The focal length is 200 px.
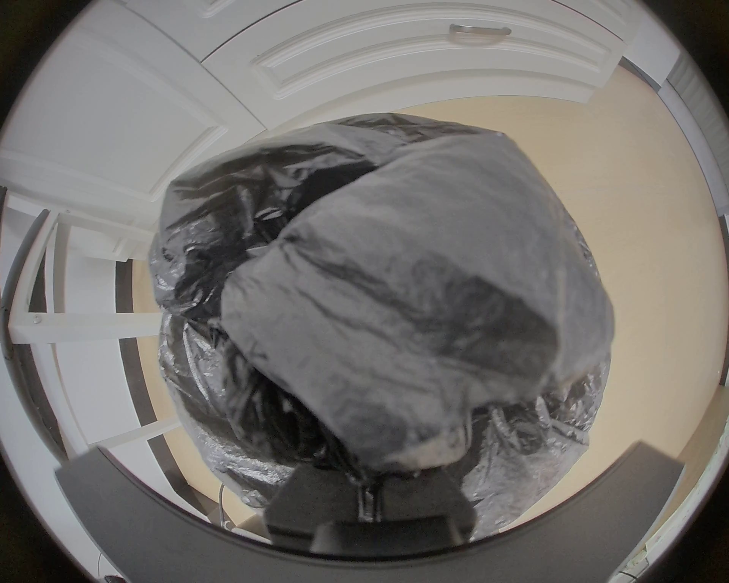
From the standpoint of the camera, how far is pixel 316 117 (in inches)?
11.42
